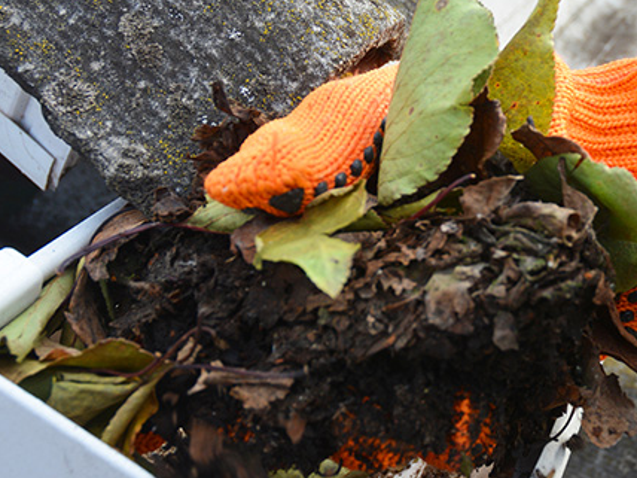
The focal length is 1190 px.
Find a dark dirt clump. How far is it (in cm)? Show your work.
Location: (372, 347)
Edge pixels: (109, 334), (609, 311)
Apparent span = sqrt((609 - 109)^2 + (334 - 311)^2) = 501 px
Physical span ≈ 15.2 cm
Distance from the camera = focal length * physical span / apparent span = 1190 * 15.2 / 501 = 36.1 cm
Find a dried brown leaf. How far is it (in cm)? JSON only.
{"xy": [616, 334], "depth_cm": 39.7}
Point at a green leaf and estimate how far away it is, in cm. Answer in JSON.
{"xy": [435, 82], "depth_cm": 37.1}
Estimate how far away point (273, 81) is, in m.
0.443
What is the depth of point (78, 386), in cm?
36.7
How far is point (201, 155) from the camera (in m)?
0.410
